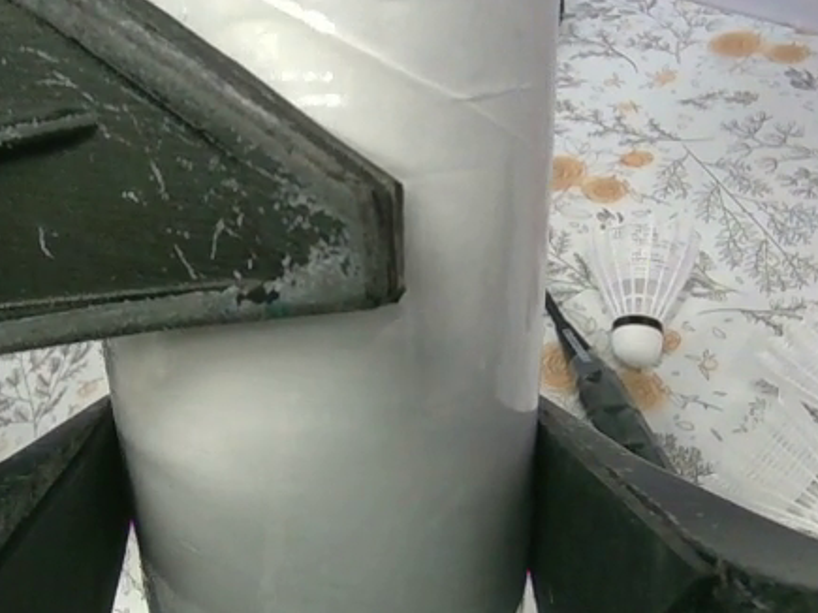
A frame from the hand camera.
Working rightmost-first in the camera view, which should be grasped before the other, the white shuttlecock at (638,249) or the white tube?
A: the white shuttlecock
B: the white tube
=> A
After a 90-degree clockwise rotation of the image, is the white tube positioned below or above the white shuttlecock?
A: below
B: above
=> B
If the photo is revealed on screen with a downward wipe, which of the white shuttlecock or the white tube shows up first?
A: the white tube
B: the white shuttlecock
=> B
